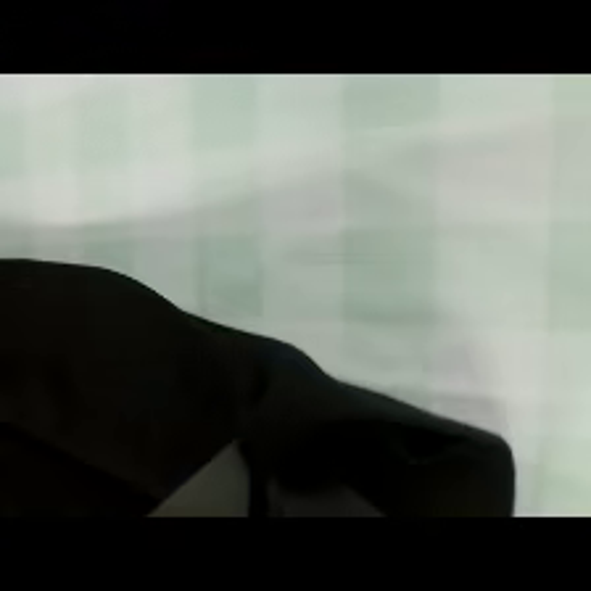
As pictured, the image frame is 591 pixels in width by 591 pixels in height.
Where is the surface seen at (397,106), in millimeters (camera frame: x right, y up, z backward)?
(56, 88, -240)

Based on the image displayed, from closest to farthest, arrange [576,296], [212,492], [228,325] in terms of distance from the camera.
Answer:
[212,492] → [576,296] → [228,325]

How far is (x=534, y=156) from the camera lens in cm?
21.5

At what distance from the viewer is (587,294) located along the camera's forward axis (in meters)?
0.211

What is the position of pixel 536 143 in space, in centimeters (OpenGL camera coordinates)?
(9.9, 6.5, -21.5)

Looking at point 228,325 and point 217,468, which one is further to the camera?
point 228,325

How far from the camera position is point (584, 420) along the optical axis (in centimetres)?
21.5

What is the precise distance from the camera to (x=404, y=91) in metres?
0.238

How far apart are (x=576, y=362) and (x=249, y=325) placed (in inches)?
5.40

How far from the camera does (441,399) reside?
0.242 metres

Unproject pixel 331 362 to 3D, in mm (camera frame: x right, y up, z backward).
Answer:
(33, -15, -265)

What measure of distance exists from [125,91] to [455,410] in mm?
223

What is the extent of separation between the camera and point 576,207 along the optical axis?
0.688 ft

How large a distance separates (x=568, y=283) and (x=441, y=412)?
2.65 inches

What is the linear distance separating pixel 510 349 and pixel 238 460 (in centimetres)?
11.8

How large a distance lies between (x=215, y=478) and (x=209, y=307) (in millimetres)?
153

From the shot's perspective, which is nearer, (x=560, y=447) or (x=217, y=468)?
(x=217, y=468)

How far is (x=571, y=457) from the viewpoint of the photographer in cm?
22.1

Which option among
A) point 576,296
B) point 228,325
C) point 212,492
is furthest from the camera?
point 228,325

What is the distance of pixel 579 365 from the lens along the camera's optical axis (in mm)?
212

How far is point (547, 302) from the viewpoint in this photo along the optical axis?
0.217m

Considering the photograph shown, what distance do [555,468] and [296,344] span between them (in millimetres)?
113
